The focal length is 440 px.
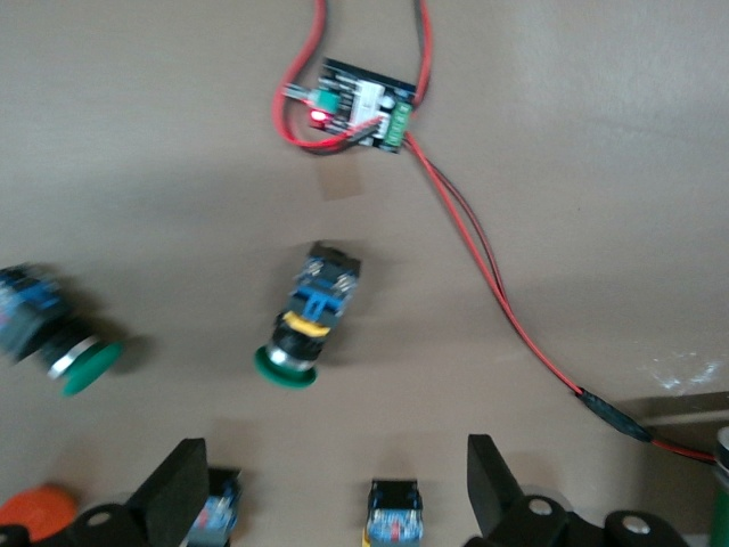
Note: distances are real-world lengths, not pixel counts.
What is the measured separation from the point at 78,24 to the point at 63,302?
154 millimetres

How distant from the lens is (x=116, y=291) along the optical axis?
269 millimetres

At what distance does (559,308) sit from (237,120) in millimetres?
214

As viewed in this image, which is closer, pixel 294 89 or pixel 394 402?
pixel 294 89

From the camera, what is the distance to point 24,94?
23.4 cm

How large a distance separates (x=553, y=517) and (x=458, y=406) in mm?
191

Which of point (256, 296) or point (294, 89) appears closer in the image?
point (294, 89)

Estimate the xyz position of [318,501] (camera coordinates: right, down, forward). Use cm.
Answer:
(-3.6, 16.0, 31.5)

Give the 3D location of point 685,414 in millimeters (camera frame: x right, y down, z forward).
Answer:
(206, 88, 284)

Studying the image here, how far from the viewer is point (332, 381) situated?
0.285m

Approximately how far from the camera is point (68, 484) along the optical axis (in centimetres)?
31.5

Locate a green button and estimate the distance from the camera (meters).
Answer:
(300, 332), 0.237 meters

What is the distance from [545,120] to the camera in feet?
0.762

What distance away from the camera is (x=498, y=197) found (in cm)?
24.5

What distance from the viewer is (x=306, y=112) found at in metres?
0.231

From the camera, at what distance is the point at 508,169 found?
0.790 feet

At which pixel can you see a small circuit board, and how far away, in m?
(353,103), 0.223 m

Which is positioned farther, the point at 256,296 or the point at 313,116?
the point at 256,296

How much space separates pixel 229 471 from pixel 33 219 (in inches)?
7.97
